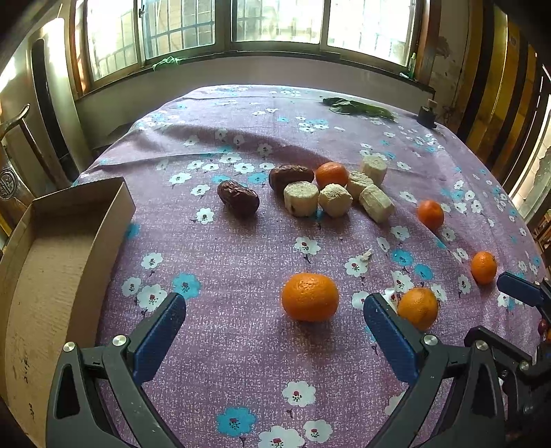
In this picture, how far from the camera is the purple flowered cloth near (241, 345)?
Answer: 12.3 centimeters
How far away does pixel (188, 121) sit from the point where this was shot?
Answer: 36.3 centimeters
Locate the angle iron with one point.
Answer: not in the image
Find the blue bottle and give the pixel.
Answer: not found
